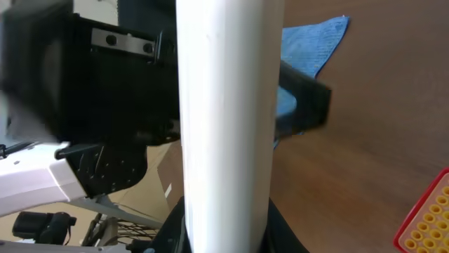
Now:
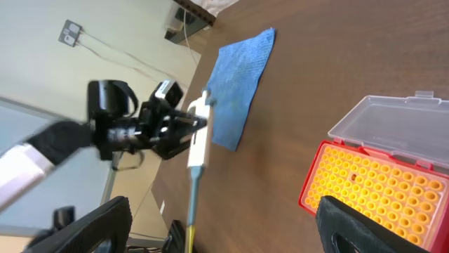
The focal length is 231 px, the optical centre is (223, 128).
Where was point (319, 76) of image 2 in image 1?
[414, 82]
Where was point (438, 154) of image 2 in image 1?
out of view
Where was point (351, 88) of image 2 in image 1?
out of view
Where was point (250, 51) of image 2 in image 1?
[308, 39]
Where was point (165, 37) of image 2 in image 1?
hidden
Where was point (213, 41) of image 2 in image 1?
hidden
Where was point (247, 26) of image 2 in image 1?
[306, 11]
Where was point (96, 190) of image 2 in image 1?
hidden
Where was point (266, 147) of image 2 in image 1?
[321, 154]
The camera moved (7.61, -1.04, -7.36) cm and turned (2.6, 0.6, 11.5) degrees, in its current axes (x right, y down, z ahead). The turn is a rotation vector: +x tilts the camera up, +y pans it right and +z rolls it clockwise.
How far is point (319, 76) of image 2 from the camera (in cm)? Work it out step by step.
Match in image 1: (414, 82)
Lens distortion: small
With the camera's turn undone = (414, 82) rotated by (-2.6, -0.6, -11.5) degrees = (396, 57)
Disparity in x = 396 − 319 = 77 px
Pixels from centre = 396 − 223 = 173 px
Depth = (focal length × move right − pixels from centre × move ahead) ÷ disparity = (231 × 7.61 − 173 × (-7.36)) ÷ 77 = (1757.91 − (-1273.28)) ÷ 77 = 3031.19 ÷ 77 = 39.4 cm
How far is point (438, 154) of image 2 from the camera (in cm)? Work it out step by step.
Match in image 1: out of view, so can't triangulate
Depth ≈ 22.3 cm
